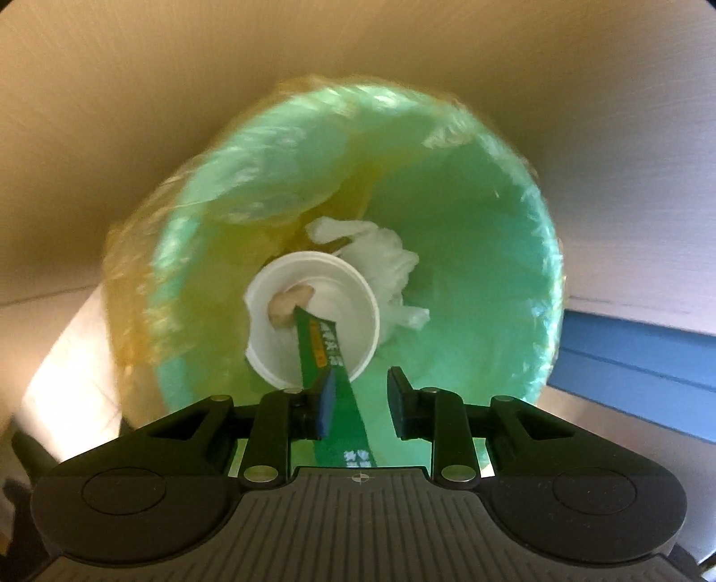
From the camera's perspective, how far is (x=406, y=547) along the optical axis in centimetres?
4.0

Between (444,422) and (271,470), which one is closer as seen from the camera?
(271,470)

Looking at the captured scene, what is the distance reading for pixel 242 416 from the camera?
0.292 ft

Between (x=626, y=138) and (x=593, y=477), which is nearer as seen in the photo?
(x=593, y=477)

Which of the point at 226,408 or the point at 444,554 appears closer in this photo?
the point at 444,554

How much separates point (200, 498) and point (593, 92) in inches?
8.90

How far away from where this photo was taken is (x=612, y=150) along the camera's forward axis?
0.455 ft

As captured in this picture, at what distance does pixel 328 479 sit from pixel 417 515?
0.063 ft

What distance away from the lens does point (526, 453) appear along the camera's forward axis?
0.06 metres

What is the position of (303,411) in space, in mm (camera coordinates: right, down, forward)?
(-18, 36, 100)

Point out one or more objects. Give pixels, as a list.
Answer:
- green liner [551, 269]
- brown scrap [289, 302]
- blue band [640, 372]
- white cup [278, 354]
- green wrapper strip [318, 345]
- crumpled white bag [389, 264]

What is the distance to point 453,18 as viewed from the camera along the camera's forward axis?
14.3 centimetres

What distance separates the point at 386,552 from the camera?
0.04m

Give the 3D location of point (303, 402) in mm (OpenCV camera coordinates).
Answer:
(-18, 33, 102)

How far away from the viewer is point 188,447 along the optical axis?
0.06 m

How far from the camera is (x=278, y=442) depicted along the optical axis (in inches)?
2.85

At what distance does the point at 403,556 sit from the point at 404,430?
0.224 feet
